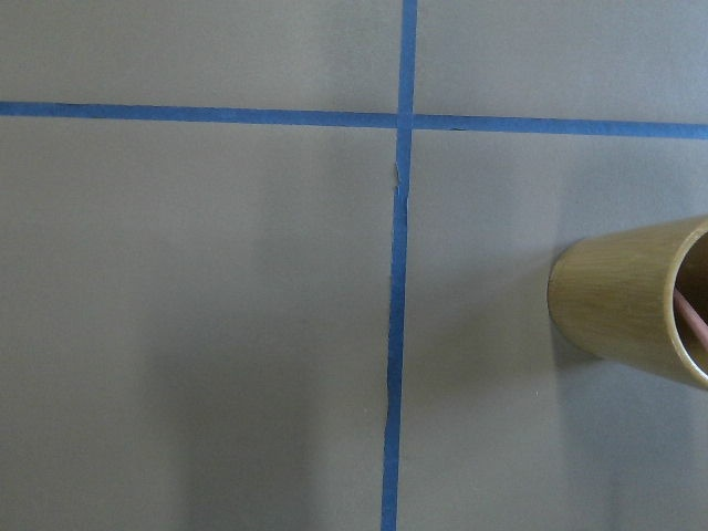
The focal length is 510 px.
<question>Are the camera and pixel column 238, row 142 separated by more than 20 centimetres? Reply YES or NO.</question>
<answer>YES</answer>
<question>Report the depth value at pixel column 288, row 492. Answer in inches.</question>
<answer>about 13.3 inches</answer>
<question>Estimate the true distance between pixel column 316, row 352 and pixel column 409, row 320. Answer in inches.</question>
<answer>about 2.6 inches</answer>
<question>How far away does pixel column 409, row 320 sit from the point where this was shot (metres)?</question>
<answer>about 0.341 metres</answer>
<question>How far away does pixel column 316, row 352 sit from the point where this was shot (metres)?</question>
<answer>about 0.341 metres</answer>
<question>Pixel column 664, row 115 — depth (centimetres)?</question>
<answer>about 34.4 centimetres</answer>
